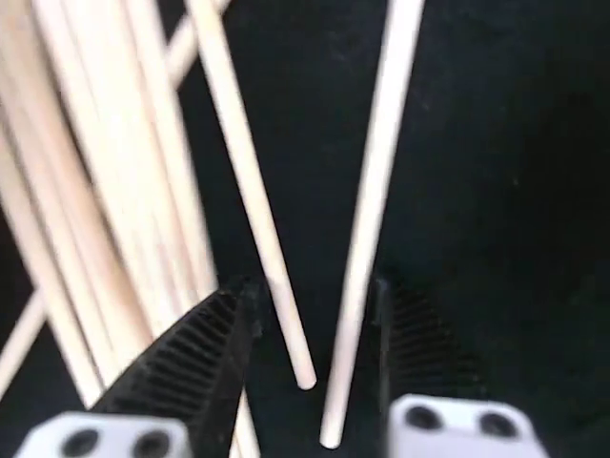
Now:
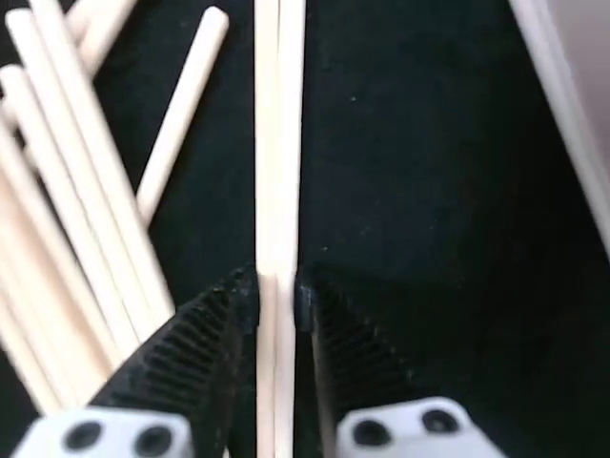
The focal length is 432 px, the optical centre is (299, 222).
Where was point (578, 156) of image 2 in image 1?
out of view
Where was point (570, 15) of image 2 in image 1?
out of view
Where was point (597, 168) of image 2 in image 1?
out of view
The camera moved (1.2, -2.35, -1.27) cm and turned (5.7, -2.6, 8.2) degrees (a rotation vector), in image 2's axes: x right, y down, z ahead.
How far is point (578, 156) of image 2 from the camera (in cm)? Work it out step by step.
Match in image 1: out of view, so can't triangulate
Estimated depth ≈ 11.2 cm
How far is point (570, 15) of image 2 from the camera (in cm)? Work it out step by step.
Match in image 1: out of view, so can't triangulate
Estimated depth ≈ 10.0 cm
